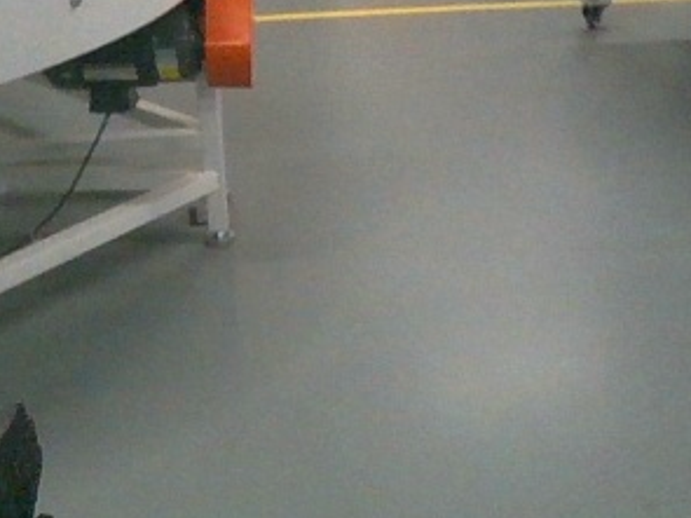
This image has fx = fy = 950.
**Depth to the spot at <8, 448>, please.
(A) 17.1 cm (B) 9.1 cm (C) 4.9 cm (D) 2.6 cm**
B

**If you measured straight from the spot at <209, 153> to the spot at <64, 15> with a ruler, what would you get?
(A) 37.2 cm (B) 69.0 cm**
B

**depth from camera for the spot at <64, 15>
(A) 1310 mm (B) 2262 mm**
A

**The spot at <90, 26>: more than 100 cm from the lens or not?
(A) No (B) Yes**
B

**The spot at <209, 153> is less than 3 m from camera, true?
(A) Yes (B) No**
A

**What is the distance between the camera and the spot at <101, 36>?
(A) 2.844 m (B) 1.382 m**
B

